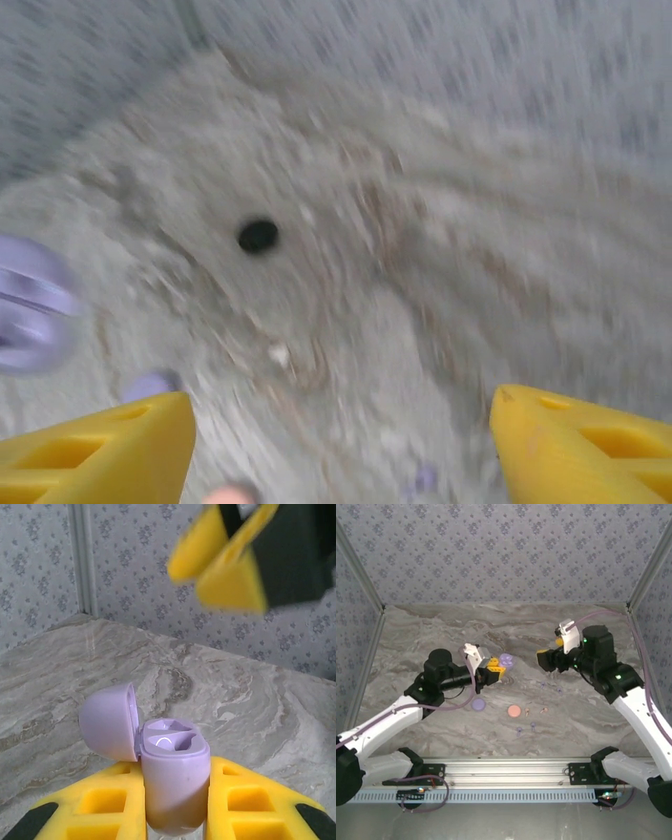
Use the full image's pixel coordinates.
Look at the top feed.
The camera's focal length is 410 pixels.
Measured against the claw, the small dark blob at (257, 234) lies left.
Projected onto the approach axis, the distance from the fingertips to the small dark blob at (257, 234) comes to 37.1 cm.
